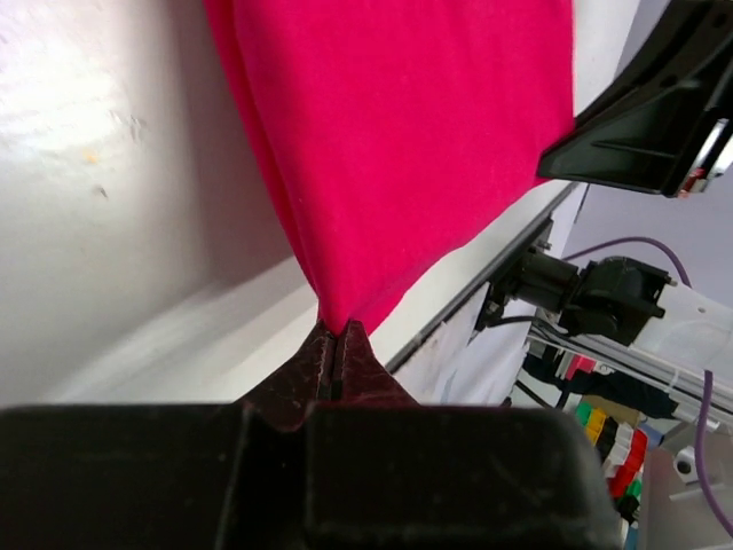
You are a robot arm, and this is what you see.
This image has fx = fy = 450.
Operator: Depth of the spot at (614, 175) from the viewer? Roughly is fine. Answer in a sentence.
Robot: The distance from the camera to the spot at (614, 175) is 28 cm.
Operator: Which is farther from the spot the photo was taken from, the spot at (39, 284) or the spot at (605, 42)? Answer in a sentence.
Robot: Depth comparison of the spot at (39, 284) and the spot at (605, 42): the farther is the spot at (605, 42).
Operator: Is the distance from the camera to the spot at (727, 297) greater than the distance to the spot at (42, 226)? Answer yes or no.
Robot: yes
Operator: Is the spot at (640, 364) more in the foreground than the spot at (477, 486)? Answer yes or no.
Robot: no
